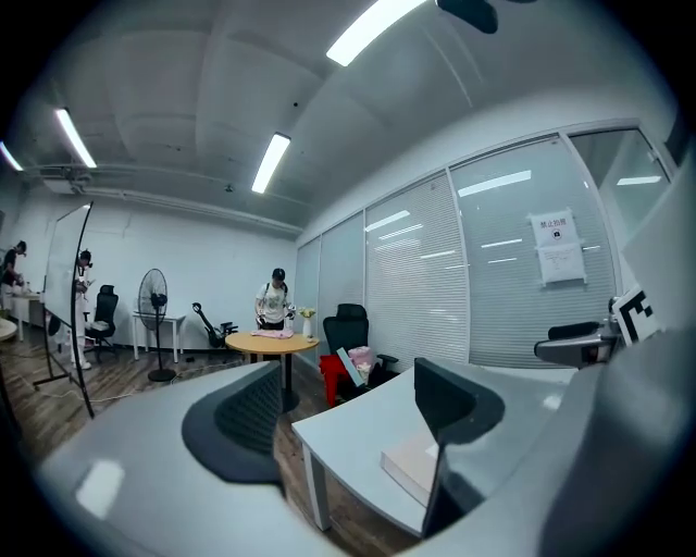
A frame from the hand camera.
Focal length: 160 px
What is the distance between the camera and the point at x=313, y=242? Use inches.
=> It's roughly 117.2in from the lens.
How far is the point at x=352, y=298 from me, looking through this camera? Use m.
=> Looks like 2.013m.
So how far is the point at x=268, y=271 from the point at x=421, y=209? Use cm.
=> roughly 308.5cm
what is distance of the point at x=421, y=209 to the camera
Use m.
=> It's about 1.411m away.
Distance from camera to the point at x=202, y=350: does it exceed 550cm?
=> no
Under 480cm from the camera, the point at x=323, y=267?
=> yes
